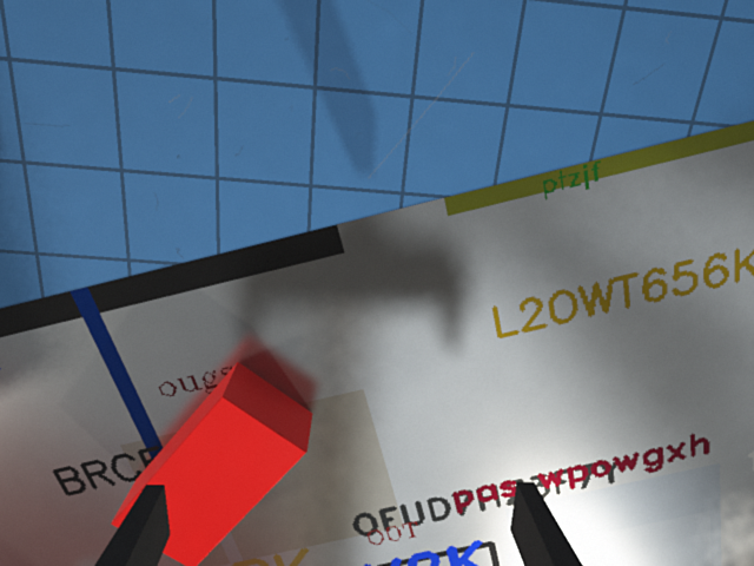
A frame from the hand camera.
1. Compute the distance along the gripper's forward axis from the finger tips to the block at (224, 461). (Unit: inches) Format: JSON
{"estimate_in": 1.4}
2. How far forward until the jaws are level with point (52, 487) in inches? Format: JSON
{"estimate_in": 2.5}
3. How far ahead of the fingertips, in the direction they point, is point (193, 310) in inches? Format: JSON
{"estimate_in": 2.4}
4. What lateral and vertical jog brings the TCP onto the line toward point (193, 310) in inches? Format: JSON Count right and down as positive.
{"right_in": -2.2, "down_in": -1.6}
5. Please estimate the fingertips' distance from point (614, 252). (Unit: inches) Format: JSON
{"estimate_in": 5.2}
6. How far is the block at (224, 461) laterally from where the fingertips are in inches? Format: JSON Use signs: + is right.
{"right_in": -1.7}
